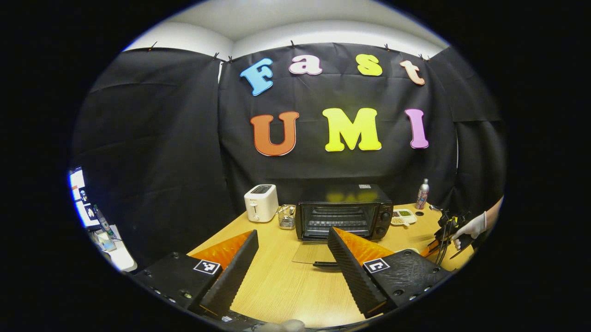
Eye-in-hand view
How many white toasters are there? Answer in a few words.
Just one toaster
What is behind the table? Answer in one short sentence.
Black cloth with big colourful letters on it hangs behind the table.
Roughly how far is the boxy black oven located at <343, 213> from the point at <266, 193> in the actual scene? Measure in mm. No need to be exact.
~357 millimetres
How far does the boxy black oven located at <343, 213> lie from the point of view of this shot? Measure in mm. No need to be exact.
~592 millimetres
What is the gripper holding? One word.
Nothing
